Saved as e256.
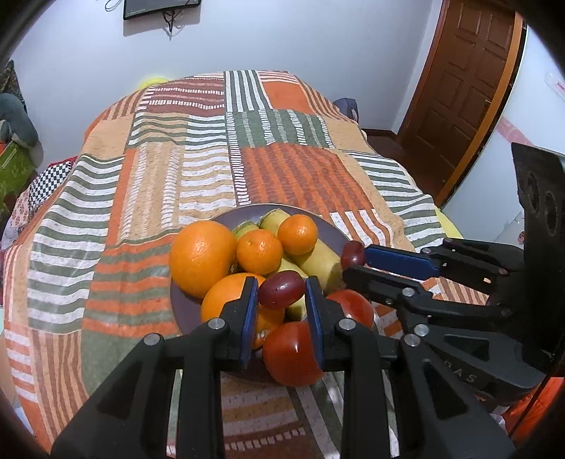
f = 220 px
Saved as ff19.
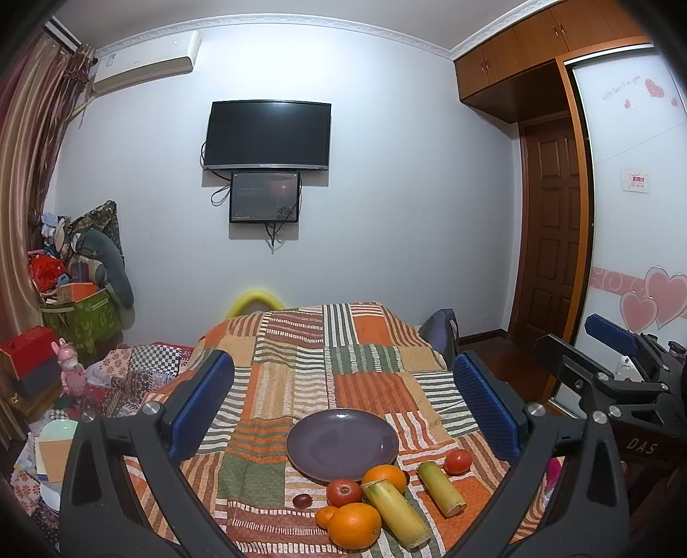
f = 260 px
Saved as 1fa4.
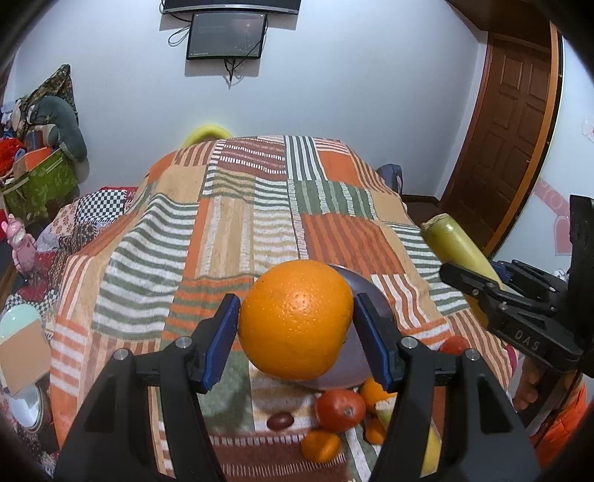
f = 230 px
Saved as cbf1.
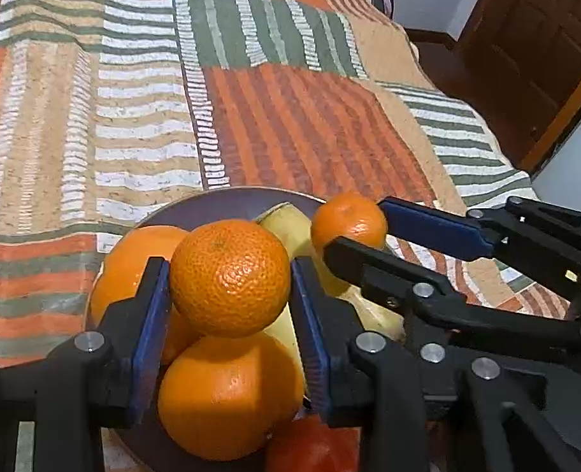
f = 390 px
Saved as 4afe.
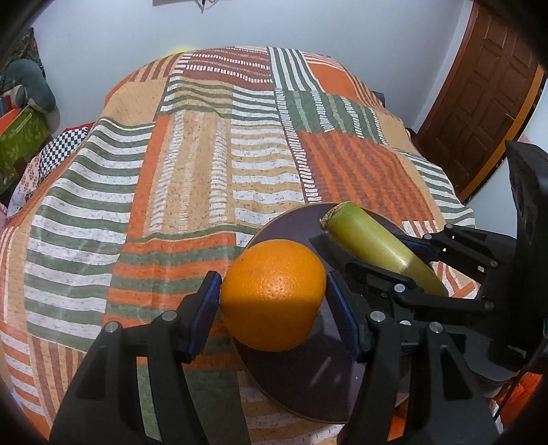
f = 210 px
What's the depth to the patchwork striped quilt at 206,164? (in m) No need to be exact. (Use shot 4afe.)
0.21 m
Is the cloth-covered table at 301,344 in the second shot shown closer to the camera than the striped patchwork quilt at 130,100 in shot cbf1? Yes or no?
no
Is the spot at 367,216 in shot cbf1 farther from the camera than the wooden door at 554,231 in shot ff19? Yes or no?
no
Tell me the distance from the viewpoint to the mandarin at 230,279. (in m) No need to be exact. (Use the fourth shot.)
0.11 m
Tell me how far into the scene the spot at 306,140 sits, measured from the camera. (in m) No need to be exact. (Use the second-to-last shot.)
0.31 m
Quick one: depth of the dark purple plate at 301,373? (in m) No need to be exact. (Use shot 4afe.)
0.12 m
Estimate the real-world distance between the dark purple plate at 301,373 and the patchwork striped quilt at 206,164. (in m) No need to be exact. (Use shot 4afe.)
0.22 m
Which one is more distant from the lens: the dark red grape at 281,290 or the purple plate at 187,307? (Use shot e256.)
the purple plate
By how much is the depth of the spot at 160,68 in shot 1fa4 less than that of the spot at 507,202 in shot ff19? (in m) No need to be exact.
1.13 m
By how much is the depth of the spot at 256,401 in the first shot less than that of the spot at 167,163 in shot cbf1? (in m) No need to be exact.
0.13 m
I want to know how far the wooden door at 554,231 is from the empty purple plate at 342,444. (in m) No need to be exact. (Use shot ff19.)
2.14 m
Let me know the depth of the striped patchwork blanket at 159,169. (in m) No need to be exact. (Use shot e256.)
0.28 m
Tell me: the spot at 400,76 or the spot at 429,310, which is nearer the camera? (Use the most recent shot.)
the spot at 429,310
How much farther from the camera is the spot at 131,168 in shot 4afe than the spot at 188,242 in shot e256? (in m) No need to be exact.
0.05 m
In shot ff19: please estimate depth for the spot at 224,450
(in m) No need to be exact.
0.34 m
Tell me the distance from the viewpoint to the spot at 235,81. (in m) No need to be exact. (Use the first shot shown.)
0.49 m
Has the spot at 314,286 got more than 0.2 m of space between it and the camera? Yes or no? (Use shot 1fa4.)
no
